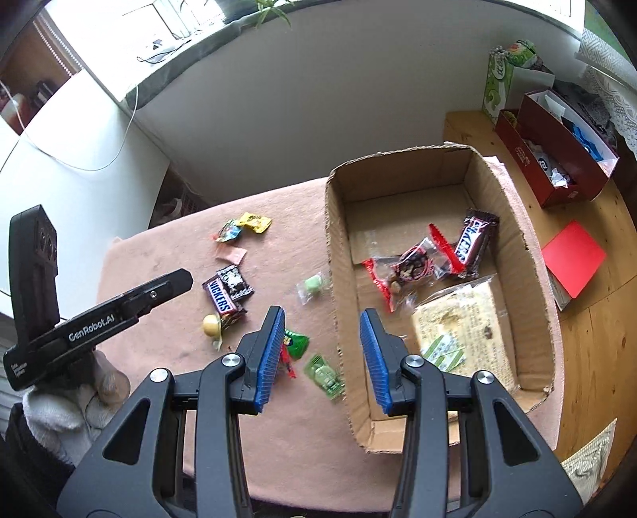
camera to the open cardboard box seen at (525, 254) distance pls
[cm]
About 16.1 cm
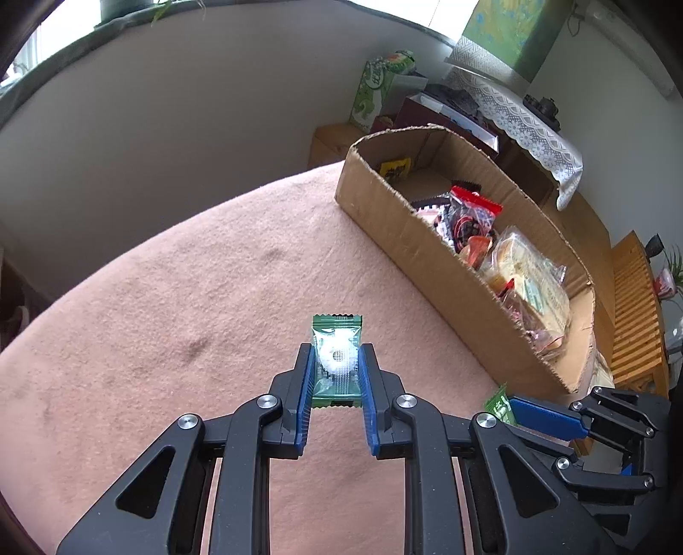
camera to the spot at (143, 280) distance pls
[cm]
About 17.4 cm
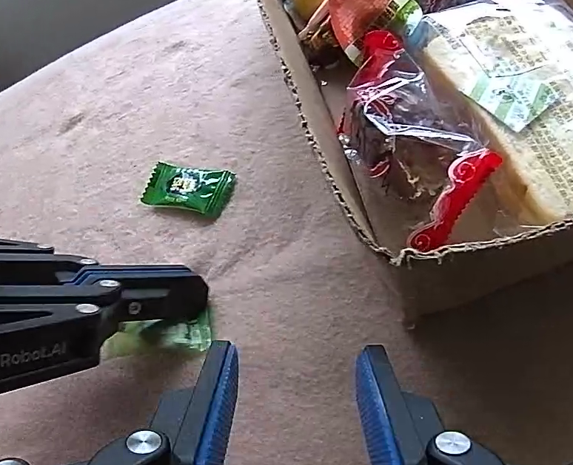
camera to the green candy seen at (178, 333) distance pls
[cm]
About 19.1 cm
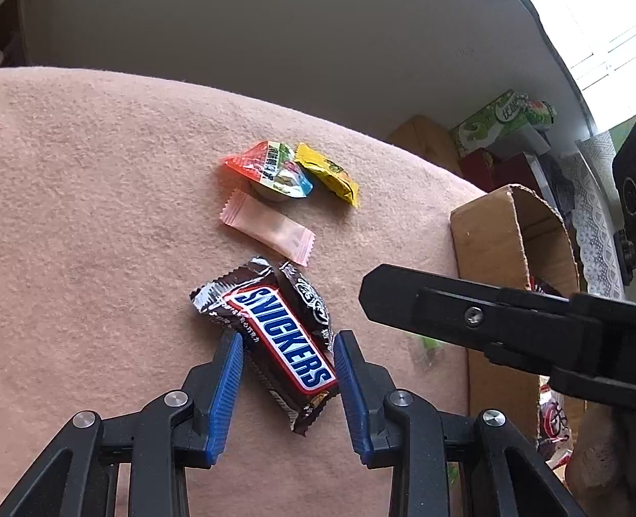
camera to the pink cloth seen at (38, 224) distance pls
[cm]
About 9.9 cm
